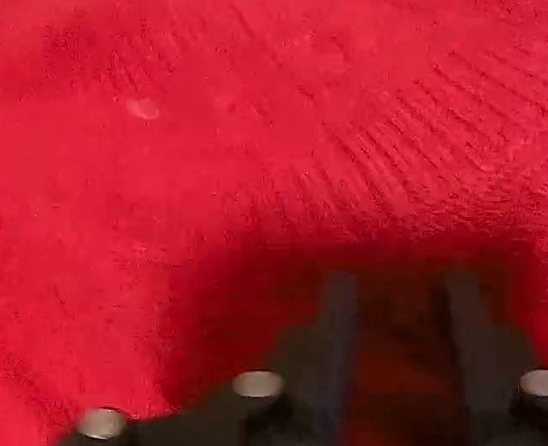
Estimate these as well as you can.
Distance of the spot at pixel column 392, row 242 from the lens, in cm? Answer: Approximately 14.1 centimetres.
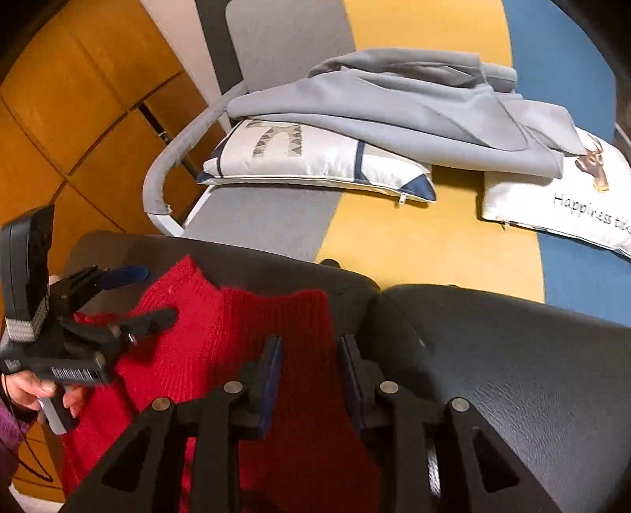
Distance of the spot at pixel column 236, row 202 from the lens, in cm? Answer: Approximately 51.9 centimetres.
